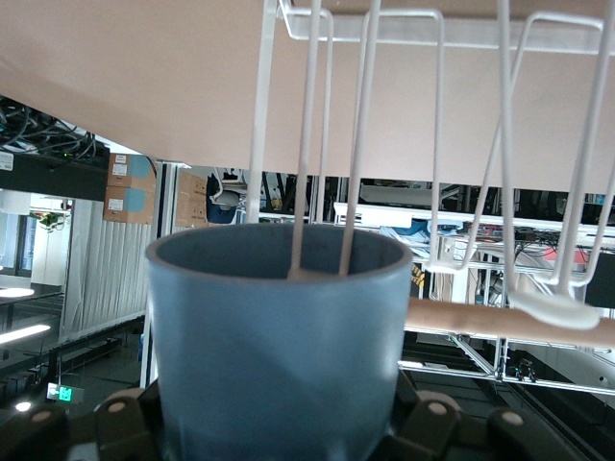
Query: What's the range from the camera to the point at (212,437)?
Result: 9.8 cm
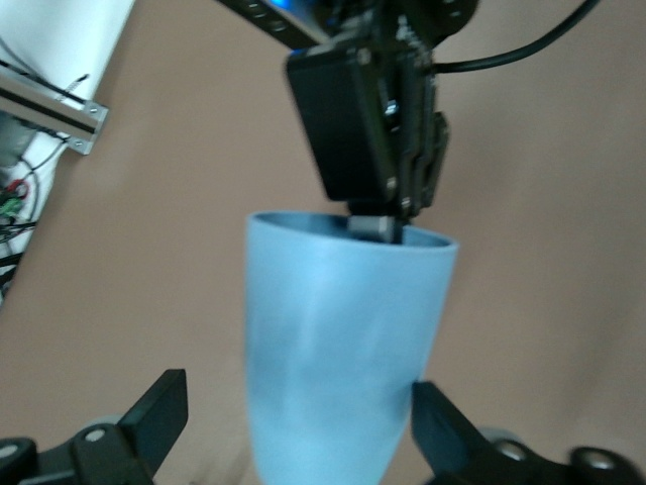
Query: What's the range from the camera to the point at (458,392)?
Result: 54.1 cm
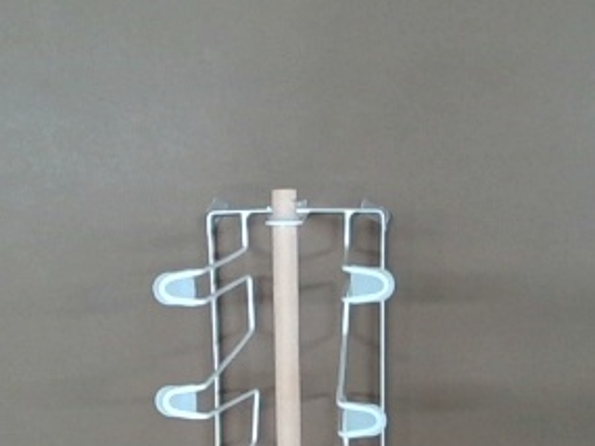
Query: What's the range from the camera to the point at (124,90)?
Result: 62.3 cm
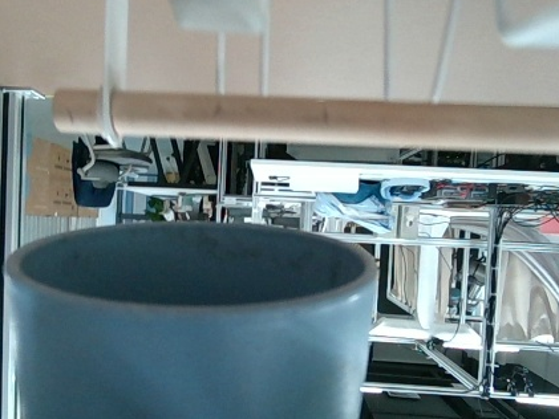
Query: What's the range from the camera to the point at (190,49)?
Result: 61.5 cm
